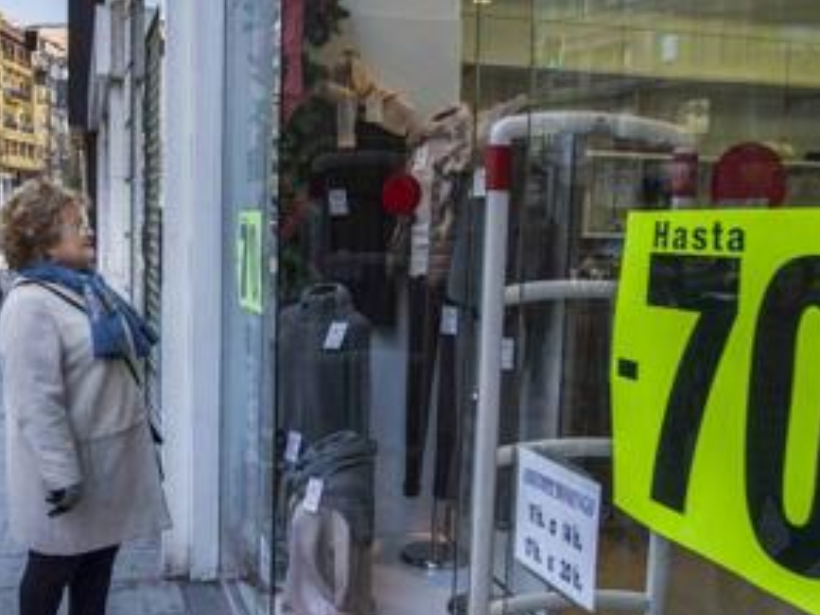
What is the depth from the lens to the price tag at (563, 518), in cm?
194.0
